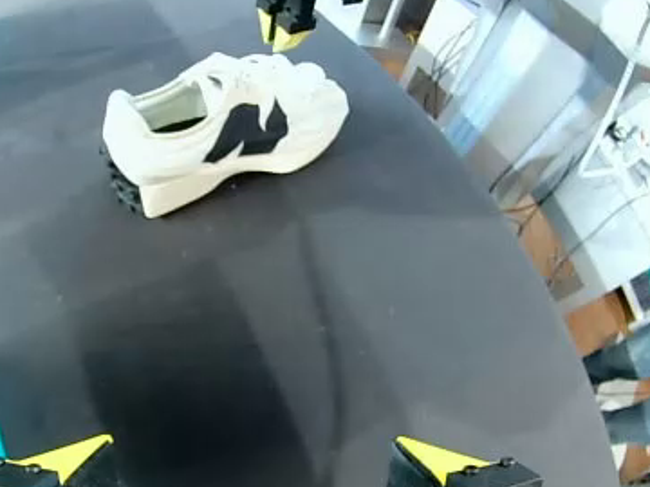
- camera range to the point at (284, 475) (m): 0.271
- distance from camera to the point at (526, 170) (m): 0.816
- depth of the point at (363, 482) (m): 0.286
- the point at (273, 65) distance from lens (m): 0.364
